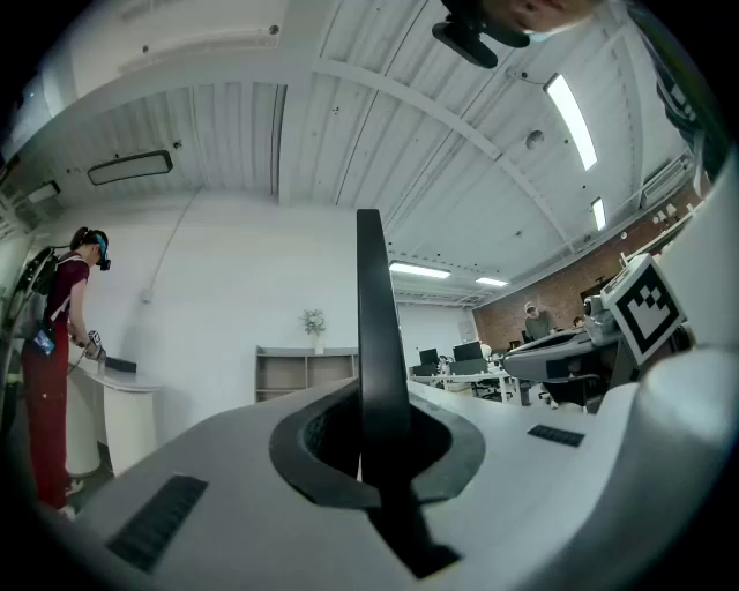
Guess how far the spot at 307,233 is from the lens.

5.0 ft

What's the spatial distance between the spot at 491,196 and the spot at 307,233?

7.3 ft

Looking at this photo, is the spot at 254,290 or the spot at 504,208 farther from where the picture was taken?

the spot at 504,208

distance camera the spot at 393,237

8.5 ft

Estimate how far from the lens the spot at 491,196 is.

5.8 ft

